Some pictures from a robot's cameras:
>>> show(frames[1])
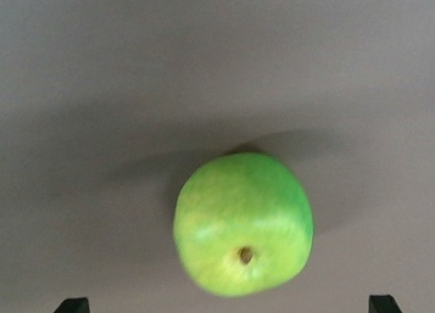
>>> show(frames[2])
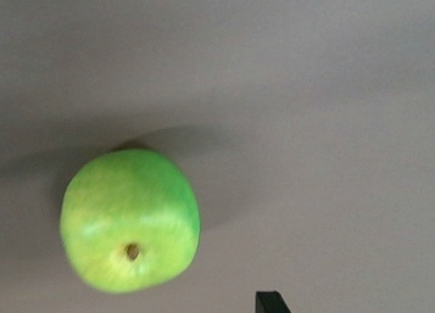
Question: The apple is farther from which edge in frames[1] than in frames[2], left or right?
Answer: Left

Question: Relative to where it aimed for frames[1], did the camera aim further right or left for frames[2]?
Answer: Right

